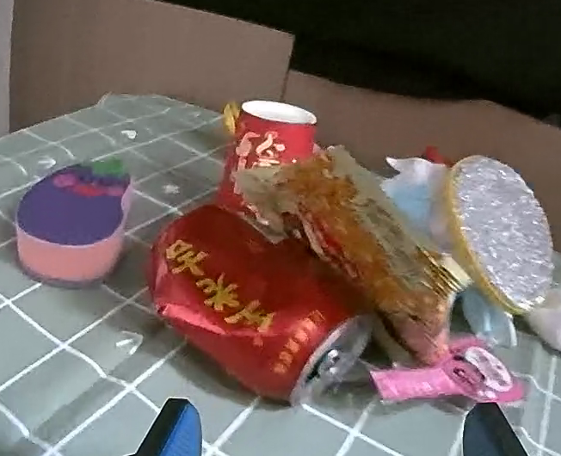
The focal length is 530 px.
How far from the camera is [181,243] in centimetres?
25.2

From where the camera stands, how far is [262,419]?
0.23 meters

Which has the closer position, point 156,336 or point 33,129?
point 156,336

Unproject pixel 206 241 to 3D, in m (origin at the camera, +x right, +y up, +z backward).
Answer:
(-0.035, -0.006, -0.252)

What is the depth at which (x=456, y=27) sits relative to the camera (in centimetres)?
42.5

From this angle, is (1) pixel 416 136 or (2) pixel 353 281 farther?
(1) pixel 416 136

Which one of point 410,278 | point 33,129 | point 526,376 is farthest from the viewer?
point 33,129

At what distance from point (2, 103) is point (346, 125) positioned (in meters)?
0.59

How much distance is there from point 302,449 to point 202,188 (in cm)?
24.3

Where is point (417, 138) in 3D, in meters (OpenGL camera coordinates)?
(0.130, 0.087, -0.492)

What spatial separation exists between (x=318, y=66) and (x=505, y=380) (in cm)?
36.2

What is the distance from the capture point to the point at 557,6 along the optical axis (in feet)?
1.23

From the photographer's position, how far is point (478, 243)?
292mm

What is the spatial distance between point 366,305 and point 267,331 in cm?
4.7

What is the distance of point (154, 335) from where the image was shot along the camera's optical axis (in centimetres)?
26.0

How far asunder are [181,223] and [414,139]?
0.30 metres

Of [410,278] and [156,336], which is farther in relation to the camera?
[156,336]

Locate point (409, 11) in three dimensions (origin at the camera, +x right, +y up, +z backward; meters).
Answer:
(0.112, 0.197, -0.440)

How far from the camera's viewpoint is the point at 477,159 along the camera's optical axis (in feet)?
1.08

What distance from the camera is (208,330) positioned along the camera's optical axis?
0.23m

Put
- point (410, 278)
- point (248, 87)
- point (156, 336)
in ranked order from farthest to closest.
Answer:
point (248, 87), point (156, 336), point (410, 278)

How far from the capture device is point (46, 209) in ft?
0.94

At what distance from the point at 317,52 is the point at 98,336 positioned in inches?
14.37
